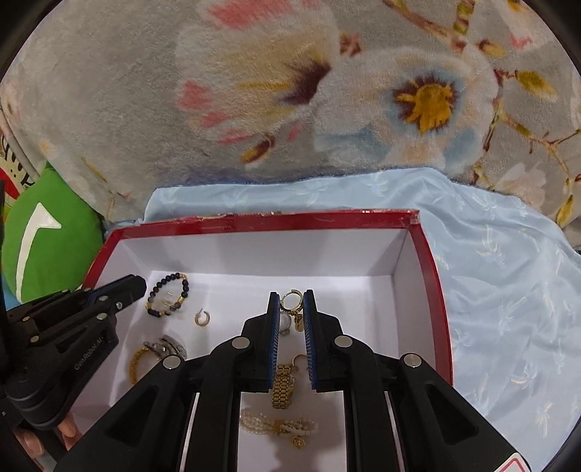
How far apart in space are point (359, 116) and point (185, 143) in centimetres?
20.7

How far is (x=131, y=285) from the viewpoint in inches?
5.50

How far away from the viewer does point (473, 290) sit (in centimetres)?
17.5

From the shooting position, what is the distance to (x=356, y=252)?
7.54 inches

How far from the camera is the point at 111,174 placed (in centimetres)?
26.6

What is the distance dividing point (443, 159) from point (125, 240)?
40.3cm

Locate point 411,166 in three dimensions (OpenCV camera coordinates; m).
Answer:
(0.142, -0.092, 0.228)

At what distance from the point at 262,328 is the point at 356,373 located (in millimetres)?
45

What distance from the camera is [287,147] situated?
0.792 ft

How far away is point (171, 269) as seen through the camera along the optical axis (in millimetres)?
267

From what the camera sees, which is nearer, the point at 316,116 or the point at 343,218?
the point at 343,218

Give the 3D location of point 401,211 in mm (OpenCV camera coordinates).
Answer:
(79, -23, 147)

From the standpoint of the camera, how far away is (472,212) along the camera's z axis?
205 millimetres

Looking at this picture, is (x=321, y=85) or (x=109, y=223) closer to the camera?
(x=321, y=85)

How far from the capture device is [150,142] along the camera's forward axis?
0.234 m

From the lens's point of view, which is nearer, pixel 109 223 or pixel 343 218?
pixel 343 218

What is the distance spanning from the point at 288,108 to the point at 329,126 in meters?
0.048

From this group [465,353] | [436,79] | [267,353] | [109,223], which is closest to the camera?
[267,353]

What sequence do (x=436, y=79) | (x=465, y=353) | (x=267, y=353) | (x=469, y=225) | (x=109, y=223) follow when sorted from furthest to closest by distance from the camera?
1. (x=109, y=223)
2. (x=469, y=225)
3. (x=465, y=353)
4. (x=436, y=79)
5. (x=267, y=353)

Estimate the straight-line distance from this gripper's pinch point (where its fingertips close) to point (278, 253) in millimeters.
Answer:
83

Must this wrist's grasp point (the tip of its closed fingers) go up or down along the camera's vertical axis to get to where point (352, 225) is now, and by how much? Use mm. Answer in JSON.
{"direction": "up", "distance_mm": 50}

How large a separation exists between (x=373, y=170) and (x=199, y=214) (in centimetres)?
22.1

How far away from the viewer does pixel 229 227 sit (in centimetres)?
18.5

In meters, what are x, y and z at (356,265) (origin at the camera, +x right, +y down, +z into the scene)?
(0.061, 0.020, 0.207)

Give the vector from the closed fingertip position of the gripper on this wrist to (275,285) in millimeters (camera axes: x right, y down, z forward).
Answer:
(-18, 6, 102)

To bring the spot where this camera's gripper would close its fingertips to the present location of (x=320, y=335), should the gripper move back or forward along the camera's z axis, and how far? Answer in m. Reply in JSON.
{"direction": "back", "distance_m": 0.044}

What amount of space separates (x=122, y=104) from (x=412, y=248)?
1.127 feet
